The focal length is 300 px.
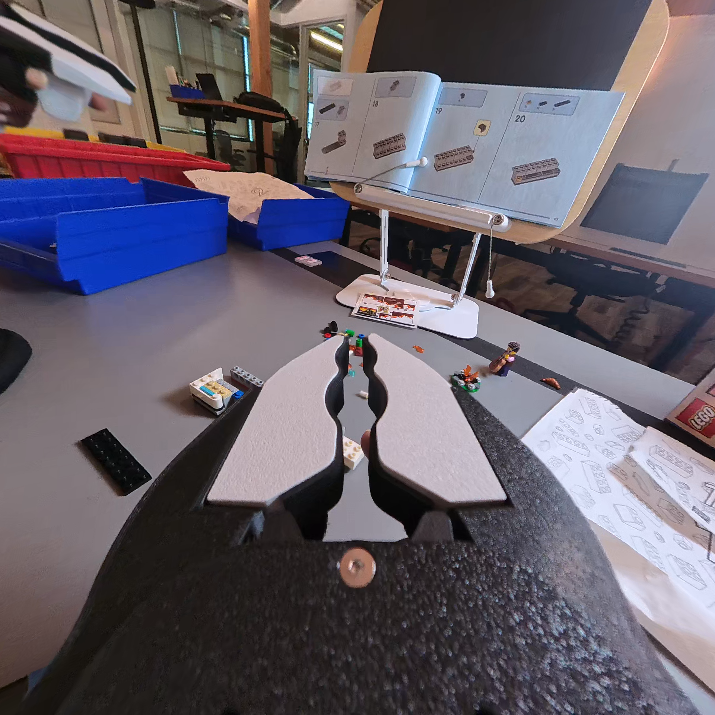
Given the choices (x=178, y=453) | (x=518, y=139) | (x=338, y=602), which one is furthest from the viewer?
(x=518, y=139)

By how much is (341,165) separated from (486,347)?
13.01 inches

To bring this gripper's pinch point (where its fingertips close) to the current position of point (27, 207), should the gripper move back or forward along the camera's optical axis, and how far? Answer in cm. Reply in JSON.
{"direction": "forward", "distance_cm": 31.2}

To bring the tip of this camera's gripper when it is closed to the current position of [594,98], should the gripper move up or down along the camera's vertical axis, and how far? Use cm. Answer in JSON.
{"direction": "up", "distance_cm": 25.3}

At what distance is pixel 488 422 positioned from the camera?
0.08 metres

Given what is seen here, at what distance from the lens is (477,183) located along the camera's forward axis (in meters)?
0.36

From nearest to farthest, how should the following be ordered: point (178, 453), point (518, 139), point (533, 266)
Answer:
1. point (178, 453)
2. point (518, 139)
3. point (533, 266)

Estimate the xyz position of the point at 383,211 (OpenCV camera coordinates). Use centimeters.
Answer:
(3.8, -21.7, 44.7)

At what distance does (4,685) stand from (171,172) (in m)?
0.87

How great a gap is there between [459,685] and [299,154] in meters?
5.89

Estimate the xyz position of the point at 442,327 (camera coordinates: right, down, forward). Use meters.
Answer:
(0.126, -0.044, 0.447)

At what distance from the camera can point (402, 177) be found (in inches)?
15.19

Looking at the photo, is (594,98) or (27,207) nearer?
(594,98)

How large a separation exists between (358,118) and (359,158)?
0.05 metres

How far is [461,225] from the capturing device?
1.250ft

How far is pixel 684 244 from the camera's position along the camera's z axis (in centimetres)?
325.4

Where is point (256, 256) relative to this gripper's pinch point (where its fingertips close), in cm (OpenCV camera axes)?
(-20.3, -19.4, 45.8)

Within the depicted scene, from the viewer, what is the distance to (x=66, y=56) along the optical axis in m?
0.26

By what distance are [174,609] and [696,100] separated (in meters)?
5.45

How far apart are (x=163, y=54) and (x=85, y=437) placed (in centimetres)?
752.0

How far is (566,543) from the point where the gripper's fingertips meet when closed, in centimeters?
10.6

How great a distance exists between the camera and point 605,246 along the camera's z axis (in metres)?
1.32

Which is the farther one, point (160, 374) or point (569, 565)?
point (160, 374)

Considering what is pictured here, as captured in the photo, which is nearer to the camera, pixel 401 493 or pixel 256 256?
pixel 401 493

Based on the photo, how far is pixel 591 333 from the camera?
2.01 metres

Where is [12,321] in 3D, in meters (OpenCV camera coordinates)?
(-0.375, -0.039, 0.326)

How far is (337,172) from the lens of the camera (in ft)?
1.41
